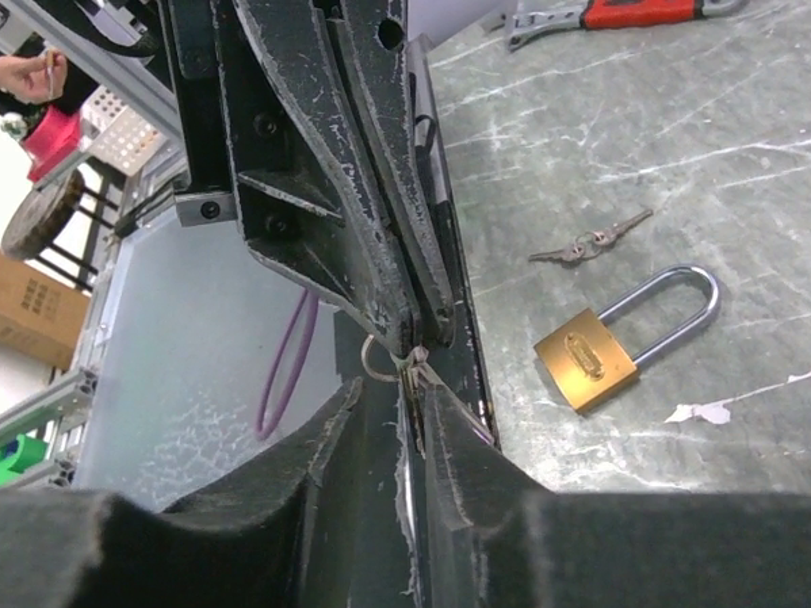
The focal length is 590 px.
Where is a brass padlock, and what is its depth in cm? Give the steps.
Pixel: (589, 364)
Edges: (555, 383), (712, 274)
Size in pixels = √((712 − 555)² + (383 − 274)²) = 191 px
Actual size ≈ 11.7 cm
Distance from the camera = focal length × actual size ÷ size in pixels = 590 × 11.7 ÷ 191 = 36.1 cm
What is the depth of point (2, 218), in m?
2.736
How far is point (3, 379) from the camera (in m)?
2.558
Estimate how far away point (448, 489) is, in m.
0.081
